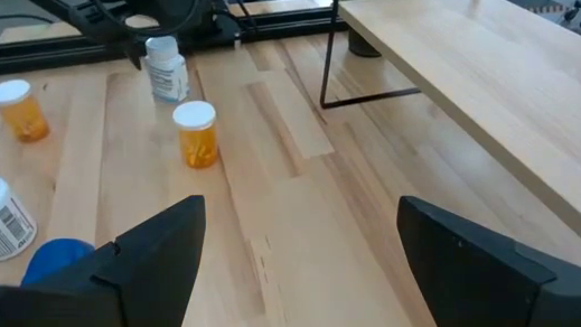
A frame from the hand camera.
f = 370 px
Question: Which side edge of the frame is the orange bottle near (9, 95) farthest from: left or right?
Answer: right

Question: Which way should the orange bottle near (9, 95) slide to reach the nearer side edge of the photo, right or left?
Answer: left

